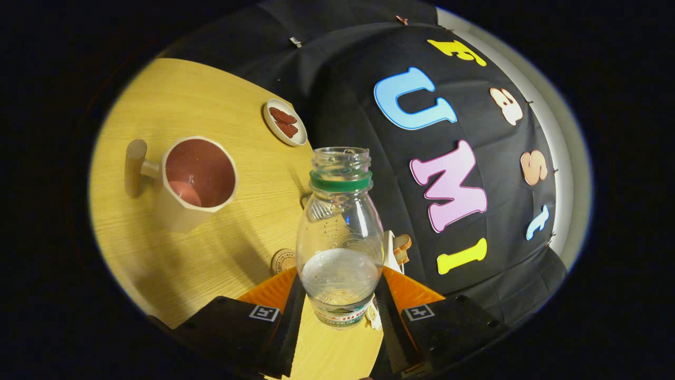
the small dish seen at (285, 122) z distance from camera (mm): 521
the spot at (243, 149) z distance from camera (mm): 341
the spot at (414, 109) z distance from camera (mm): 552
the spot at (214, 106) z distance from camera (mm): 267
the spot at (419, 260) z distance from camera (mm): 695
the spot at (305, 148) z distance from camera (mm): 641
